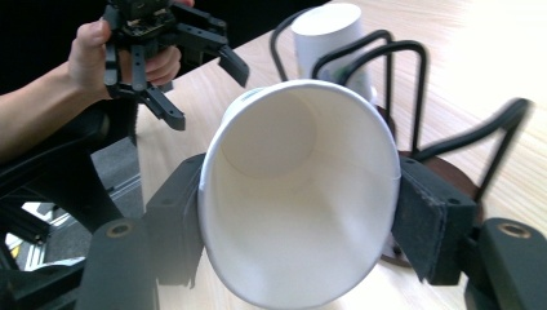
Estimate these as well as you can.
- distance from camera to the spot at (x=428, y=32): 16 in
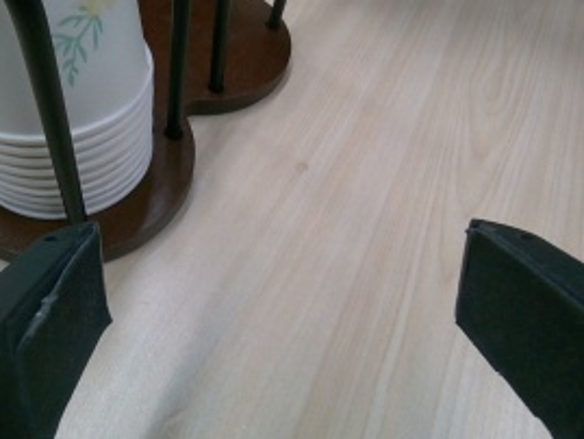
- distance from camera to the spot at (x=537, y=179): 10 in
